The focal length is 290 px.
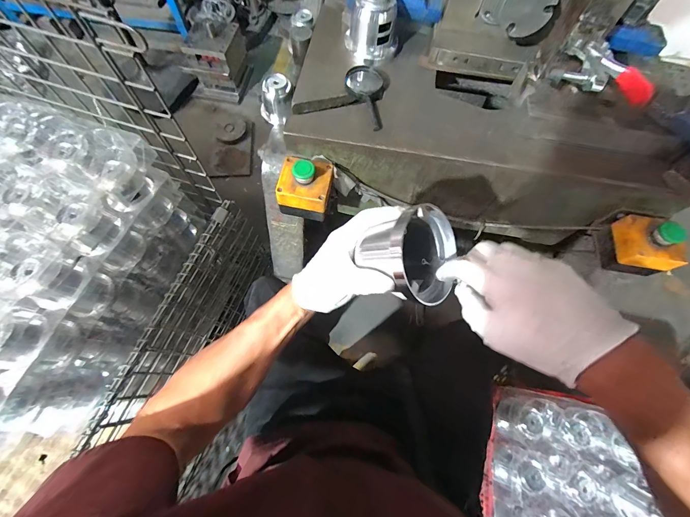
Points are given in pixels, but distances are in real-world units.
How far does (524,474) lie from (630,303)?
3.646ft

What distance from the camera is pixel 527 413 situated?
0.687 m

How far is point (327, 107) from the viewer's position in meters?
0.481

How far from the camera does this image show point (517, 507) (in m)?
0.622

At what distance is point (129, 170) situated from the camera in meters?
0.560

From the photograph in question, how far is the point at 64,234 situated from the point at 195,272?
24.4cm

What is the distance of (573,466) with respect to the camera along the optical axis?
25.40 inches

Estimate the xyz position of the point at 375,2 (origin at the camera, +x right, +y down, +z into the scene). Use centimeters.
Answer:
(4.6, -39.1, 44.9)

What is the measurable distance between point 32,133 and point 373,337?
41.60 inches

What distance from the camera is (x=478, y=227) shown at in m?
0.589

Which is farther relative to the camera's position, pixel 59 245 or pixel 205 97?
pixel 205 97

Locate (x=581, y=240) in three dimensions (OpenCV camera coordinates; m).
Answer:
(0.549, -0.042, 0.678)

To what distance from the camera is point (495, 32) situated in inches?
19.15

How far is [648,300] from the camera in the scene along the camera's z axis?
4.065 ft

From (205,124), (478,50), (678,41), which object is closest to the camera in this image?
(478,50)

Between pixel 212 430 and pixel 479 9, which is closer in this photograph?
pixel 212 430

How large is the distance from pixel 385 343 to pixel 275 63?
5.211 ft

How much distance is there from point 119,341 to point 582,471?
1.109 meters

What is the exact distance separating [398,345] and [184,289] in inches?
31.13

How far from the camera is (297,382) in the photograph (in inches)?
19.56

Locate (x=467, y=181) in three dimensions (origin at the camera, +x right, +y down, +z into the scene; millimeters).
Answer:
(199, -126, 478)

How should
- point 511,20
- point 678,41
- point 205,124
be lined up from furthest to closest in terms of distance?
point 678,41
point 205,124
point 511,20

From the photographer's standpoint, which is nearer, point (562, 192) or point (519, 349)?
point (519, 349)
